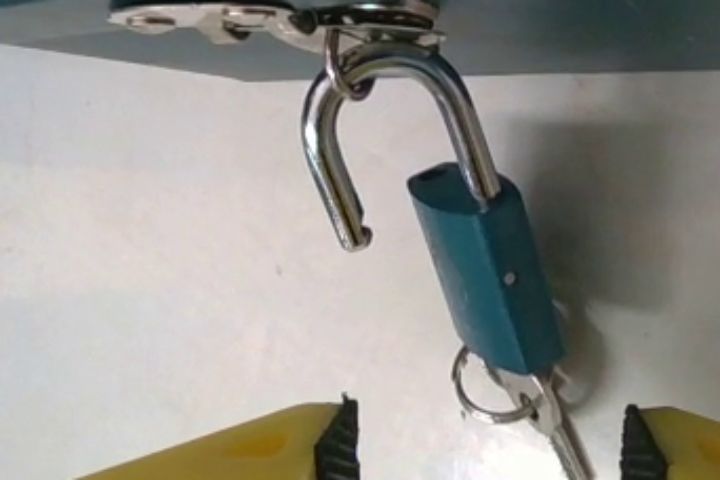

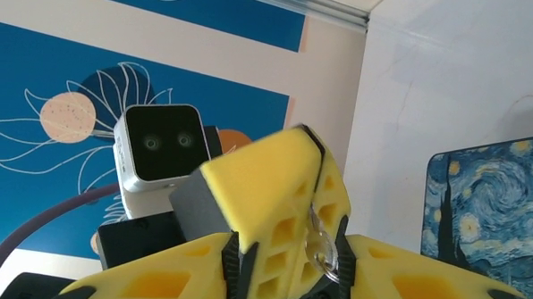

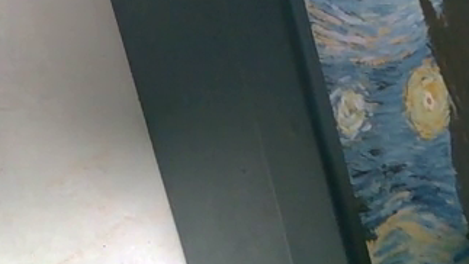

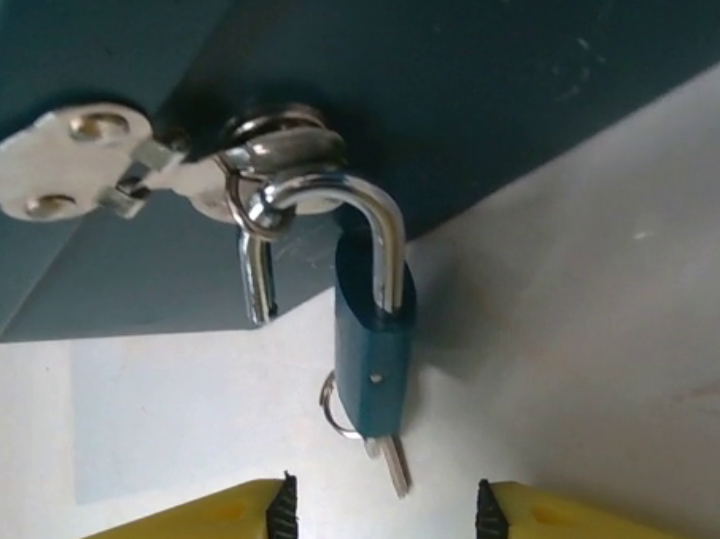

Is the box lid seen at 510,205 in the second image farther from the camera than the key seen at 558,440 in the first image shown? yep
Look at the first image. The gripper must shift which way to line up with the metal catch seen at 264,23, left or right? left
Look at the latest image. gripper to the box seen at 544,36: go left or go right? right
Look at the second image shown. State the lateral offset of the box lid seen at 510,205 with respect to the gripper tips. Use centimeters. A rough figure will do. right 16 cm
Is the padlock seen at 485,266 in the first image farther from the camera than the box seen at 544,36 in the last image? yep
